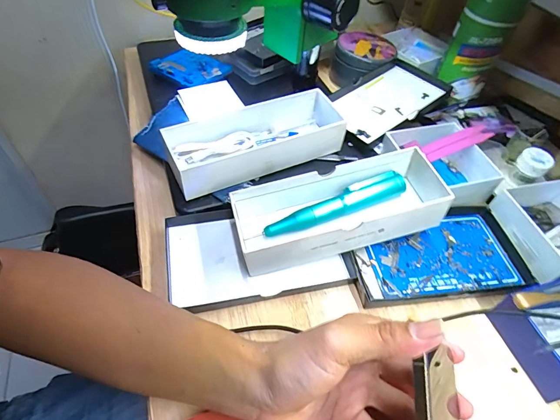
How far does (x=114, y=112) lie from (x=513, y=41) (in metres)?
0.798

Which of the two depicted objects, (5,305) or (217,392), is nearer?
(217,392)

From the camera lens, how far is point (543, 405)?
0.933ft

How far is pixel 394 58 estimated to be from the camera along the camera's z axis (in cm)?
51.3

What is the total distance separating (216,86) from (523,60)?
446 mm

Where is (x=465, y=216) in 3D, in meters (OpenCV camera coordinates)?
(0.213, 0.007, 0.400)

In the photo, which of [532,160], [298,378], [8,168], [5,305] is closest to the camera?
[298,378]

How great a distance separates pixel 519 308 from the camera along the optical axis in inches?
11.22

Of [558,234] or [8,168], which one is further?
[8,168]

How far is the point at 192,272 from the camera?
34.5cm

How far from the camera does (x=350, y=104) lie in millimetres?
499

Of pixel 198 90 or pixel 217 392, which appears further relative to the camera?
pixel 198 90

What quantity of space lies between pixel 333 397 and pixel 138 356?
0.136 m

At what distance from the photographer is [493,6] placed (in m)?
0.439

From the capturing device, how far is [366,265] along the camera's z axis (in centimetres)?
35.2

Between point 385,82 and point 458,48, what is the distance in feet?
0.352

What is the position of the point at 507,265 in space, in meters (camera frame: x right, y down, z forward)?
(0.235, 0.057, 0.360)

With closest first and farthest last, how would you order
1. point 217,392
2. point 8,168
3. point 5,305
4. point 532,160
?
point 217,392 → point 5,305 → point 532,160 → point 8,168

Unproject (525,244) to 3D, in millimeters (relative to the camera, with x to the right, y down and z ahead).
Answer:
(255, 35, 362)

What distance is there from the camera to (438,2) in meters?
0.603

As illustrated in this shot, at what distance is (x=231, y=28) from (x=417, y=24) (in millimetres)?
441

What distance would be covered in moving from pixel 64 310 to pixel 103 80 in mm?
631

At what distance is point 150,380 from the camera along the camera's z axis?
238mm
